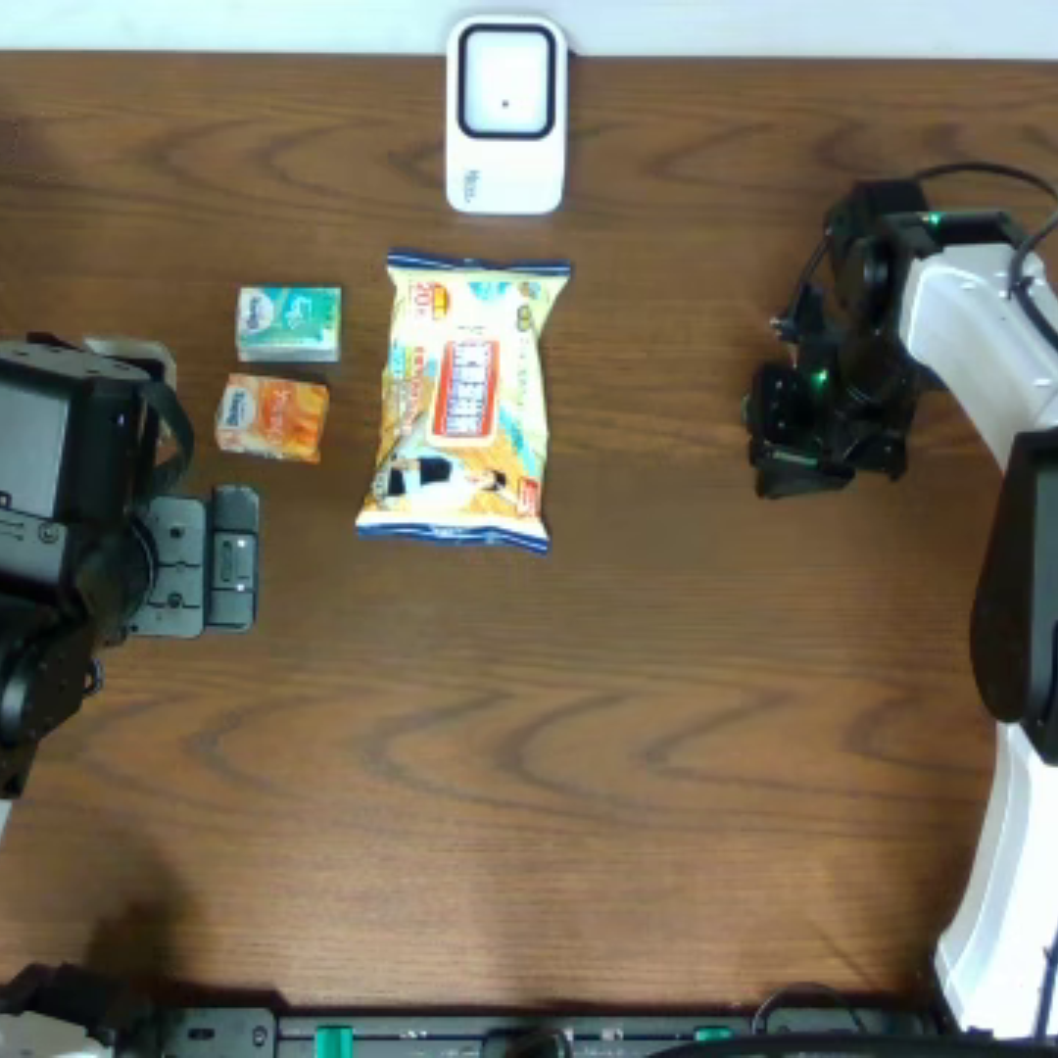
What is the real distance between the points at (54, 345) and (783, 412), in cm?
50.1
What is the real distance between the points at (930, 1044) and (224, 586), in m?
0.44
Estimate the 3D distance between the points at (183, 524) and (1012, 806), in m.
0.40
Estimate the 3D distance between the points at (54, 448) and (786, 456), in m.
0.53
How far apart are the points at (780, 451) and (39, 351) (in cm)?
50.6
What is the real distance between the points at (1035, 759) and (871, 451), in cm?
32.6
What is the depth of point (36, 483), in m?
0.46
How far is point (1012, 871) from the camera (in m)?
0.62
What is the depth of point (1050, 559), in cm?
53.3
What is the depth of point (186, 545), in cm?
59.2
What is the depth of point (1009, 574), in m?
0.56
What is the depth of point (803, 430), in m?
0.85
